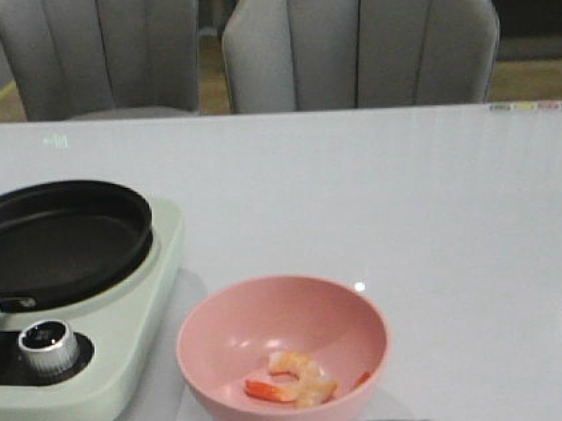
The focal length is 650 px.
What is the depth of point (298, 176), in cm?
70.7
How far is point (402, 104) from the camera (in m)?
1.235
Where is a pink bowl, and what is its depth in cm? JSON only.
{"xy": [314, 316], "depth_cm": 45.5}
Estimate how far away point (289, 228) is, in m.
0.622
